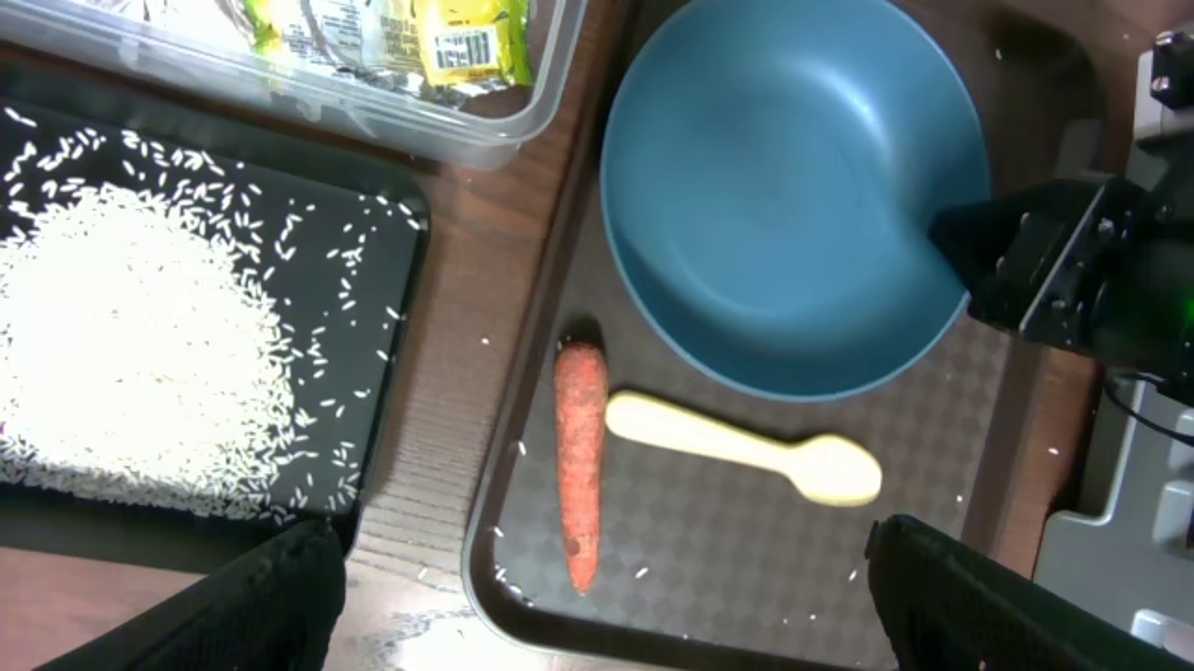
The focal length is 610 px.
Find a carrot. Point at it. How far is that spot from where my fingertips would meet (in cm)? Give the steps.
Where the fingertips would meet: pixel (595, 551), depth ~ 9.5 cm
Carrot: pixel (583, 381), depth ~ 29.0 cm
Forward = object depth - fingertip depth = 29.0 - 9.5 = 19.5 cm
Right of the fingertips ~ -0.8 cm
Down from the fingertips ~ -1.2 cm
Distance = sqrt(forward**2 + right**2 + down**2) = sqrt(19.5**2 + (-0.8)**2 + (-1.2)**2) = 19.6 cm
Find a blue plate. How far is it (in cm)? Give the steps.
Location: (793, 133)
Opposite edges: (603, 200), (976, 200)
Size in pixels = 976 - 603 = 373 px
Physical size ~ 18.9 cm
Depth = focal length * physical size / size in pixels = 610 * 18.9 / 373 = 30.9 cm
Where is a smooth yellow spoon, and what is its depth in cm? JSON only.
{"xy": [827, 465], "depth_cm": 33.8}
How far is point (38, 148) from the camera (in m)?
0.266
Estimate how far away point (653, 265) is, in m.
0.314
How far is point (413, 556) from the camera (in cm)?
30.6
